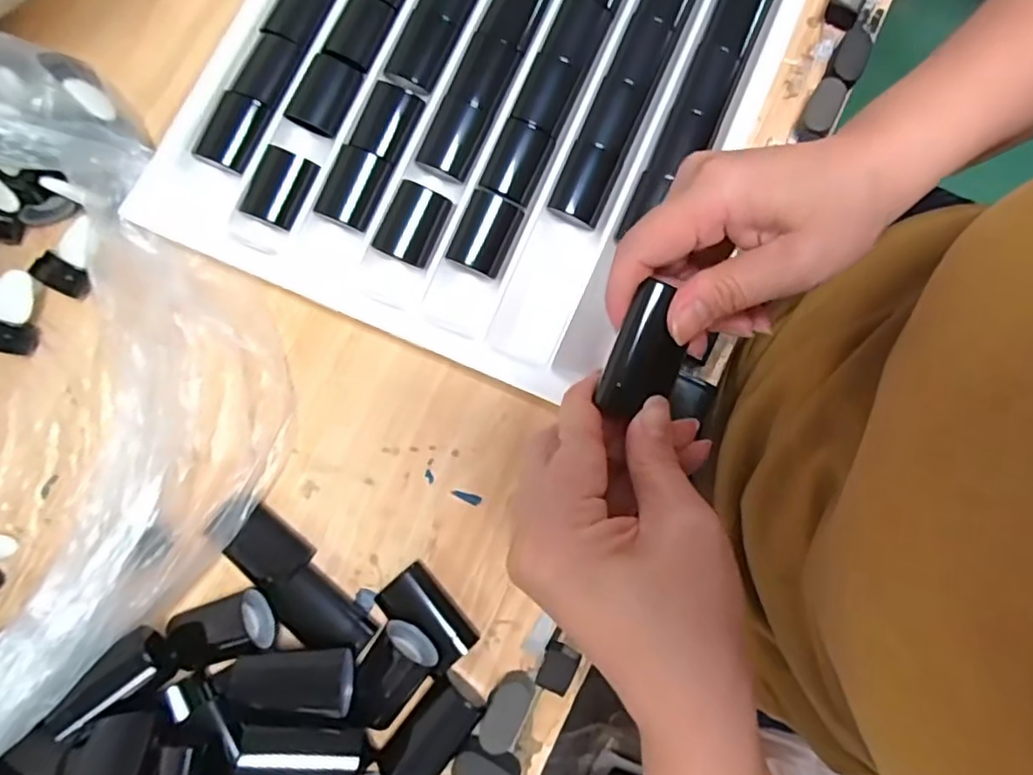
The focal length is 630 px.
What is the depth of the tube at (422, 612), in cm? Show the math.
Endpoints: (393, 578), (462, 657)
True size ≈ 5.9 cm
Size in the image = sqrt((462 - 393)^2 + (657 - 578)^2) = 105 px
Distance from the camera = focal length * true size / size in the image = 630 * 5.9 / 105 = 35.4 cm
